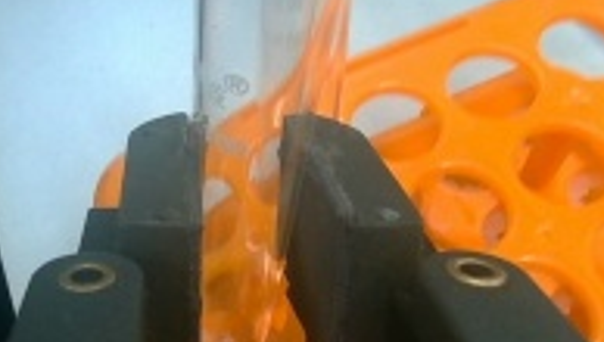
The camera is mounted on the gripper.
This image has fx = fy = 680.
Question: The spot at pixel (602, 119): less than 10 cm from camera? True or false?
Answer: false

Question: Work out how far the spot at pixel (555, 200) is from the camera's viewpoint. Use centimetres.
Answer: 14.0 cm

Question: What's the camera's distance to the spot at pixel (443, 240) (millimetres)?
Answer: 131 mm

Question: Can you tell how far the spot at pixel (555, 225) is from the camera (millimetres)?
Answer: 128 mm

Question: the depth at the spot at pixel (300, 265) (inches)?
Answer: 3.6 in

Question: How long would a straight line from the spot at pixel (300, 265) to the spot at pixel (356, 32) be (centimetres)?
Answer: 14.5 cm

